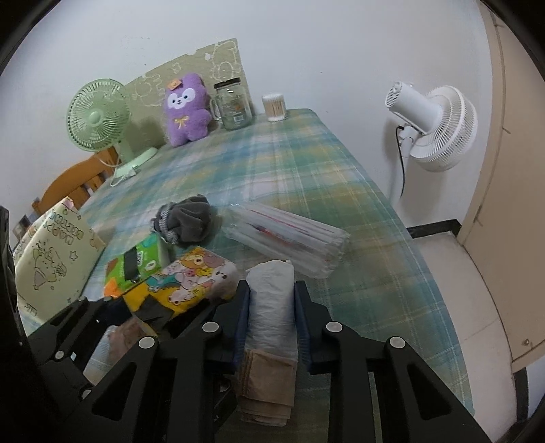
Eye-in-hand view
Range to pixel [209, 198]?
10.2 inches
which is deeper pixel [247, 285] or pixel [424, 146]
pixel [424, 146]
pixel [396, 280] further than 8 inches from cam
Return a boolean.
false
Tell me if pixel [237, 184] is nearer to the camera than 5 inches. Return a boolean.
false
Pixel [396, 280] to pixel [145, 283], how far?
6.9 inches
Find the distance between pixel [145, 283] and the camera.
4.9 inches
